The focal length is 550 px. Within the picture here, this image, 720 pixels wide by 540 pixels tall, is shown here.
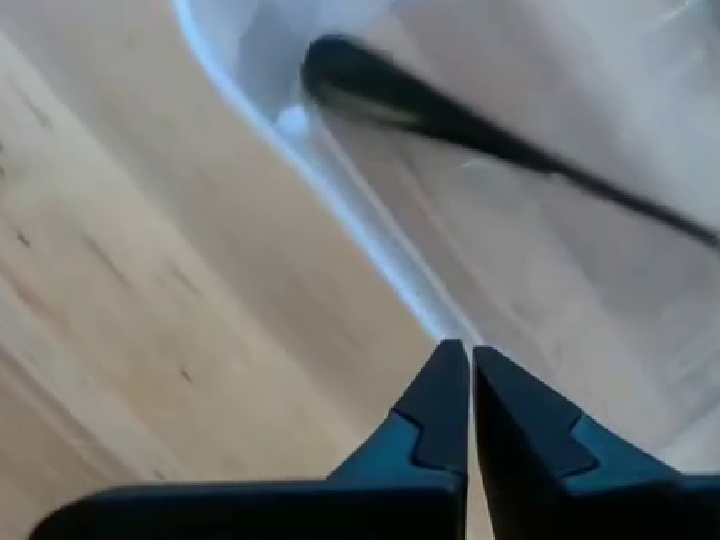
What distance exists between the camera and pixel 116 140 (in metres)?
0.159

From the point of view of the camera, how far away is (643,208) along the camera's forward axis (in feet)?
0.540

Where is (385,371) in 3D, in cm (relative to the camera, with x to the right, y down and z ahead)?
(0.8, 3.1, 16.9)

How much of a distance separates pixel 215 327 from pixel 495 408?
4.27 inches

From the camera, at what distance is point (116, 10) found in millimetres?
155

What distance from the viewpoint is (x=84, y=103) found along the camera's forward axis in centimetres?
15.8

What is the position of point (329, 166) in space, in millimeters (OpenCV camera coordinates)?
(-8, -30, 161)

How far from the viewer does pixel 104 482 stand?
0.171 meters

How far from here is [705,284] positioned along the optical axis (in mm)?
168

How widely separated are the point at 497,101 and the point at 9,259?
0.476 feet

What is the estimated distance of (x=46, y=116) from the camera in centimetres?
15.8

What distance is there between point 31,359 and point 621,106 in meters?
0.190

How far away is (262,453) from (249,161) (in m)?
0.088

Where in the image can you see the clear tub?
[388, 255]

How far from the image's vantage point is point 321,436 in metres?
0.171
